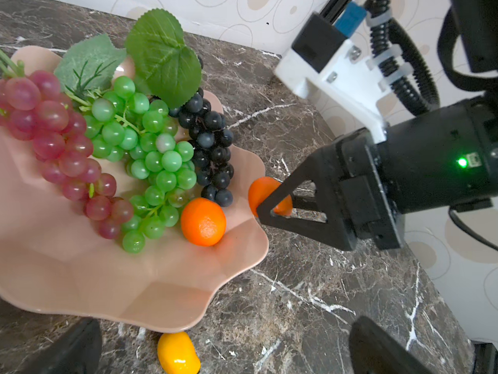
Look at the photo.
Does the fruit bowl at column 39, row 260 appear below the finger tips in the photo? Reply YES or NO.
NO.
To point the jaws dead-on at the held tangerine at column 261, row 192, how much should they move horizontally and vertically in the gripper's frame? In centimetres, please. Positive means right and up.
[4, -2]
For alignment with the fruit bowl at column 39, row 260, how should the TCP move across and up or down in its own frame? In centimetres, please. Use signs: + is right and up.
[-12, -3]
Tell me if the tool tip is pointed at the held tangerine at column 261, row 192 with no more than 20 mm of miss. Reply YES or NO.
NO.
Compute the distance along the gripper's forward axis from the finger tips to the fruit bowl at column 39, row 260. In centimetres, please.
7
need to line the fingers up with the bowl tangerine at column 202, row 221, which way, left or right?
left
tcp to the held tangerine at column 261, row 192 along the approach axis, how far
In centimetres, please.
14
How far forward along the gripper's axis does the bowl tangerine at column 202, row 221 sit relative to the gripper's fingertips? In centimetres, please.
14
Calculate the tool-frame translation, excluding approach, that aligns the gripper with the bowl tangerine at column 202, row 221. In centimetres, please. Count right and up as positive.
[-2, -4]
